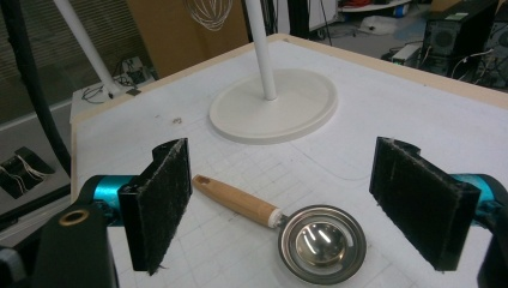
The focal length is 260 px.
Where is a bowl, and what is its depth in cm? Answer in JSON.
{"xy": [314, 239], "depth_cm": 22.3}
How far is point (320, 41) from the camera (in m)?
2.367
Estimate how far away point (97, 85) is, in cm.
234.5
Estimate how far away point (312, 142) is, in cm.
33.7
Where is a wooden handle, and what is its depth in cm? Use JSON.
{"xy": [236, 201], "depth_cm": 26.4}
